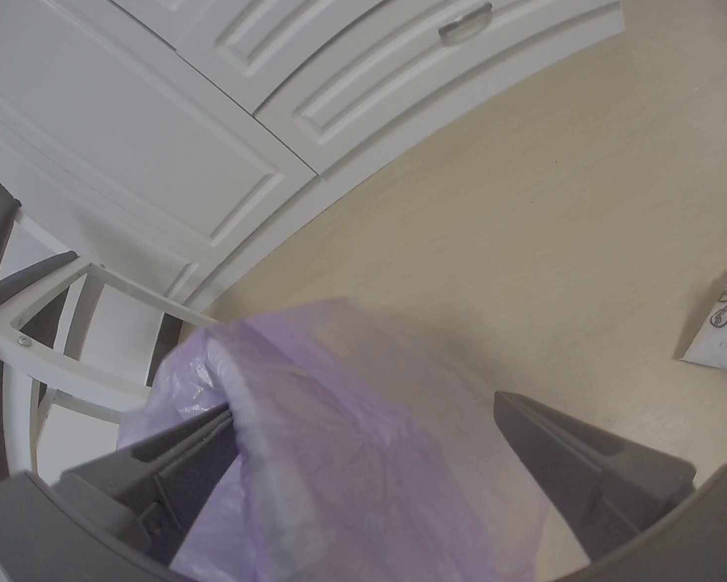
Of the spot at pixel (x=383, y=193) and the spot at pixel (x=383, y=62), the shallower in depth is the spot at pixel (x=383, y=62).
Between the spot at pixel (x=383, y=193) and the spot at pixel (x=152, y=156), the distance is 497 millimetres.
Measured from the camera, the spot at pixel (x=411, y=334) is 321 millimetres away.
The spot at pixel (x=573, y=173) is at a depth of 251 millimetres.
